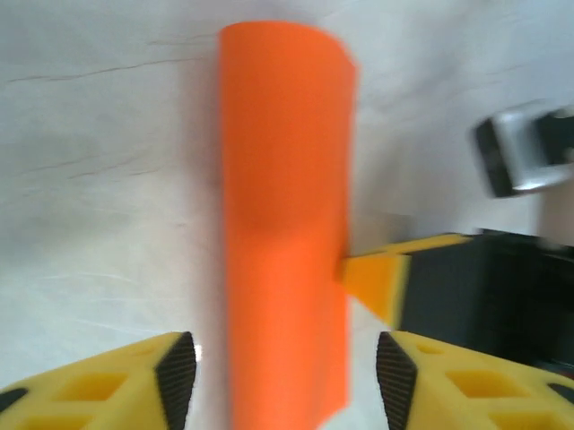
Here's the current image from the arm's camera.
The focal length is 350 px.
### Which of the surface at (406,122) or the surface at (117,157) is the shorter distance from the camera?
surface at (117,157)

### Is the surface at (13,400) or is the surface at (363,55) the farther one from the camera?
surface at (363,55)

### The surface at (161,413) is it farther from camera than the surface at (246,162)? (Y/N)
N.

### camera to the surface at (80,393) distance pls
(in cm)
6.7

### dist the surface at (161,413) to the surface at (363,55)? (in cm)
17.6

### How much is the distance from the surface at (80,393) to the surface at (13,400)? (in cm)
1.1

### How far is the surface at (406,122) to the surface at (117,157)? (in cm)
15.6

